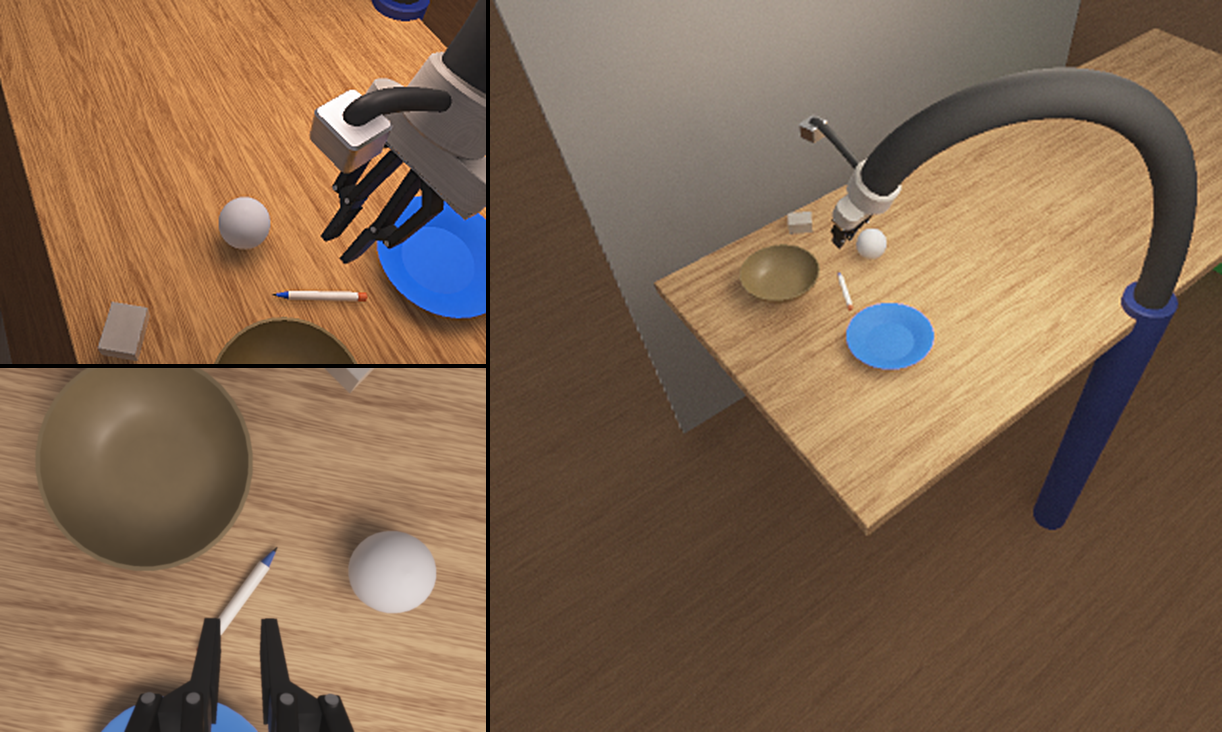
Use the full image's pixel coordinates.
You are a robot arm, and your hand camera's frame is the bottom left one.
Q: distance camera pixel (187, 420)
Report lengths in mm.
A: It's about 282 millimeters away.
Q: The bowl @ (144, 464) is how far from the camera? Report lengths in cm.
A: Around 28.6 centimeters.
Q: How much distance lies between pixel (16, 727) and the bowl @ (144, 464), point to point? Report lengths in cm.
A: I get 22.7 centimeters.
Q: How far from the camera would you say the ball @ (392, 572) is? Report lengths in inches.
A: I'd estimate 9.3 inches.
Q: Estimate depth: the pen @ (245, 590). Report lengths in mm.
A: It's 283 millimeters away.
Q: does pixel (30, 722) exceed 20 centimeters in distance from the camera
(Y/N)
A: Y
